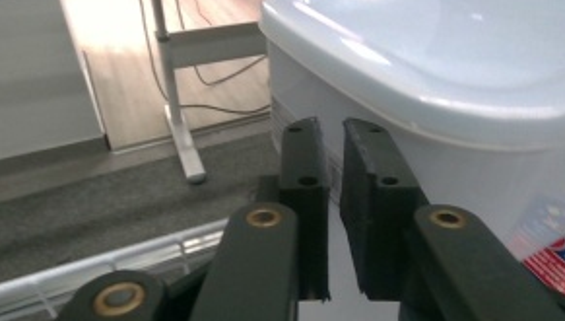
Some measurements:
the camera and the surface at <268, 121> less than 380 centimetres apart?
Yes

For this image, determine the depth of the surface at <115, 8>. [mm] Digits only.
2757

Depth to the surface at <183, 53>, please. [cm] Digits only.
158.8

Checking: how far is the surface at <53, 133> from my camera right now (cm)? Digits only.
151.3

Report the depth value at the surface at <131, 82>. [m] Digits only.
2.050

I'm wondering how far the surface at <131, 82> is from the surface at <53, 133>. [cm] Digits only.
60.9

